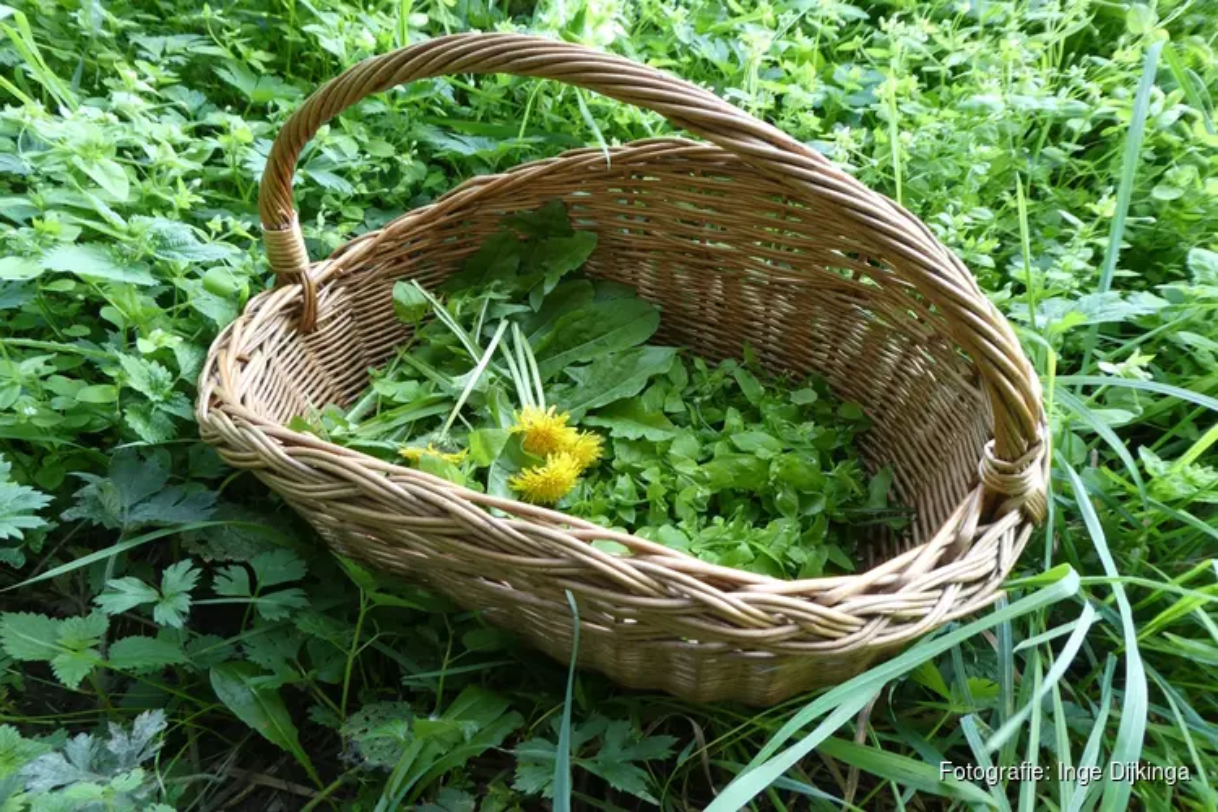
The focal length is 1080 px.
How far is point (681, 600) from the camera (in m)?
0.508
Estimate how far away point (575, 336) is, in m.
0.818
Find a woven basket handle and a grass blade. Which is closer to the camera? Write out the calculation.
Woven basket handle: at (739, 137), depth ≈ 57.1 cm
Grass blade: at (1124, 181), depth ≈ 74.0 cm
Comparison: 57.1 < 74.0
Closer: woven basket handle
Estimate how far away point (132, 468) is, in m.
0.675
